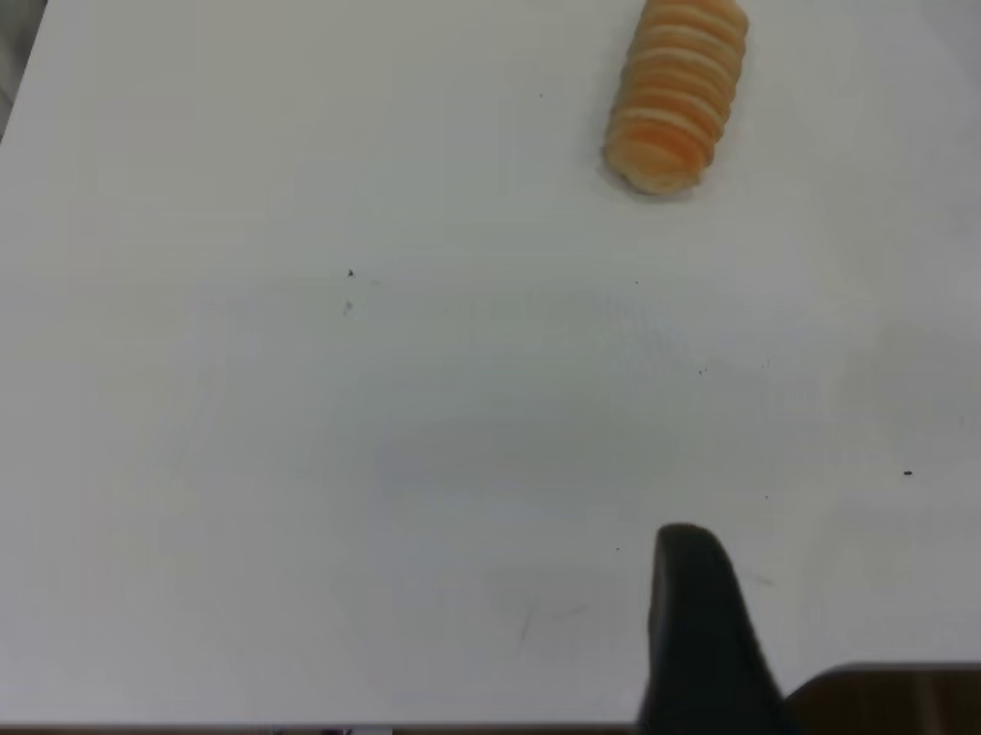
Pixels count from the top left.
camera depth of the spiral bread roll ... 0.52 m
